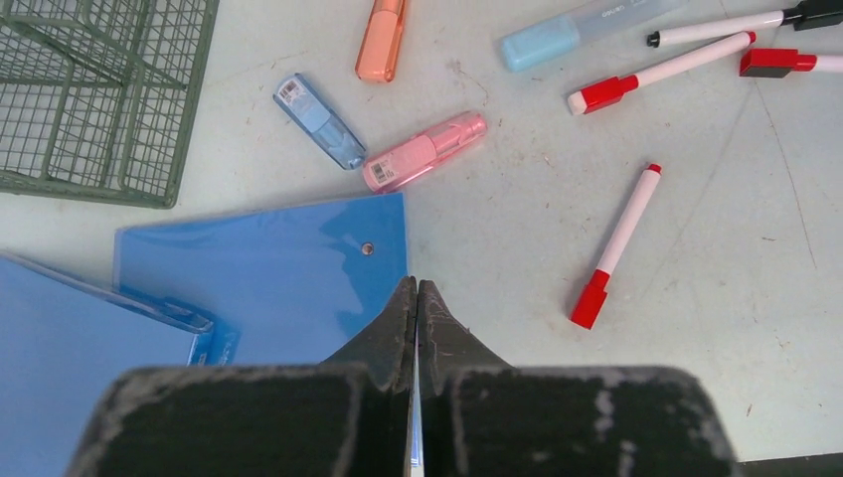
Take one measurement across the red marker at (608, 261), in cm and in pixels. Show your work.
Physical size ≈ 10.4 cm
Opposite edges: (580, 325), (653, 164)
Apparent size = sqrt((653 - 580)^2 + (325 - 164)^2) = 177 px
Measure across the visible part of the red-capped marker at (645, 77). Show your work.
Physical size ≈ 11.4 cm
Opposite edges: (569, 107), (755, 35)
Apparent size = sqrt((755 - 569)^2 + (107 - 35)^2) = 199 px
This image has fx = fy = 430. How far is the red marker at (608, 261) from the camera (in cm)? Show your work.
Depth = focal length * physical size / apparent size = 430 * 10.4 / 177 = 25.3 cm
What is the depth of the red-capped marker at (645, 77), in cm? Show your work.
Depth = focal length * physical size / apparent size = 430 * 11.4 / 199 = 24.6 cm
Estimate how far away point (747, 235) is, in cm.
24.2
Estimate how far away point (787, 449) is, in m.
0.225
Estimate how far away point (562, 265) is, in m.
0.259
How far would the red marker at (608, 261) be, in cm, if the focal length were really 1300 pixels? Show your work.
Depth = focal length * physical size / apparent size = 1300 * 10.4 / 177 = 76.4 cm
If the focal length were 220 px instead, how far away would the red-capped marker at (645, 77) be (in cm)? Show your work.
Depth = focal length * physical size / apparent size = 220 * 11.4 / 199 = 12.6 cm
